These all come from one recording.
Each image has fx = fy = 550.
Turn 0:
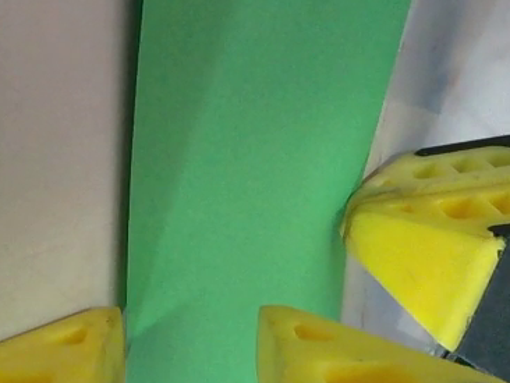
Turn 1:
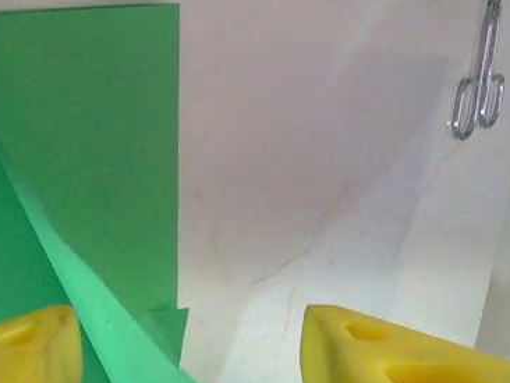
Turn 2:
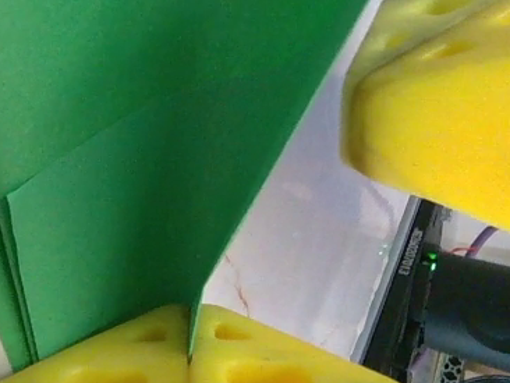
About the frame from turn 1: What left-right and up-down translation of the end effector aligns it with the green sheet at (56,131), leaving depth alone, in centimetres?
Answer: left: 3.6 cm, up: 0.8 cm
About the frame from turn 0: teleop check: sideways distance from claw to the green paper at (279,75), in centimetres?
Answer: right: 1.9 cm
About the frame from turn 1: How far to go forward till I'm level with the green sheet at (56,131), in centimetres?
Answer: ~6.3 cm
